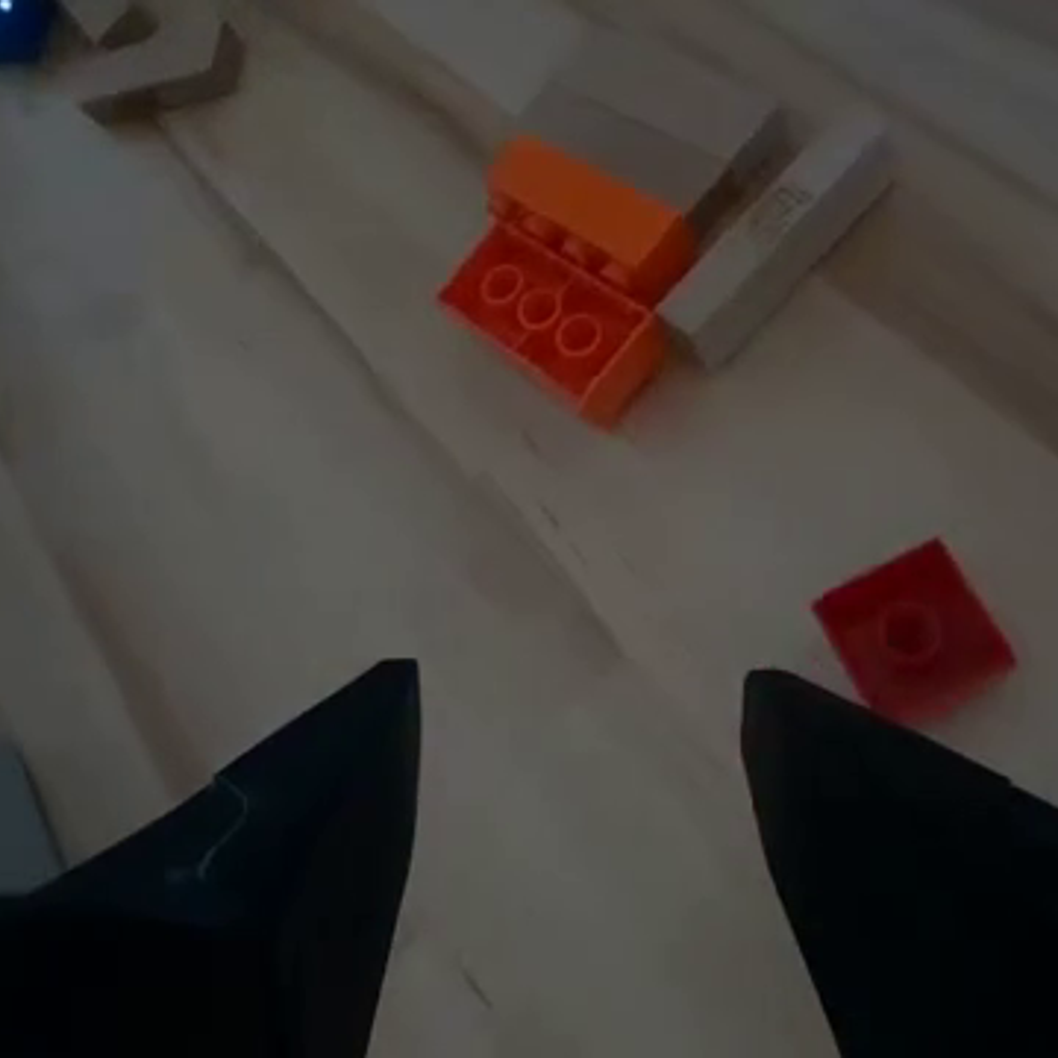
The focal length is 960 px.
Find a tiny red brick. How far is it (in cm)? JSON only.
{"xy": [921, 645], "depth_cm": 20.9}
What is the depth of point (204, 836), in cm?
6.5
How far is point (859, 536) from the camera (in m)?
0.242
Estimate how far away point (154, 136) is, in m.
0.405
